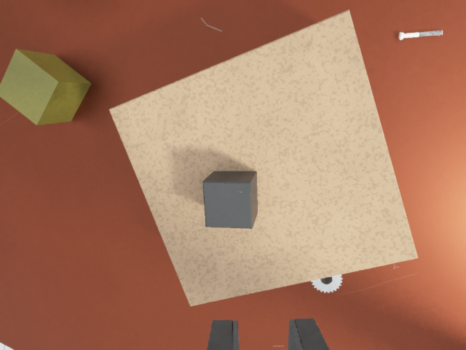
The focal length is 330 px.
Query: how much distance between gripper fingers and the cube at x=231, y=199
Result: I'd put it at 3.7in.
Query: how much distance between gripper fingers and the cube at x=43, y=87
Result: I'd put it at 9.7in.
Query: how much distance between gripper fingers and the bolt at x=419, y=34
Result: I'd put it at 9.0in.
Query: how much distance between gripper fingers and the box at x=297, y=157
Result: I'd put it at 4.7in.
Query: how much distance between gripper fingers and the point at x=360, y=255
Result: I'd put it at 5.1in.
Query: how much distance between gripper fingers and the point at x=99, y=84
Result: I'd put it at 10.2in.
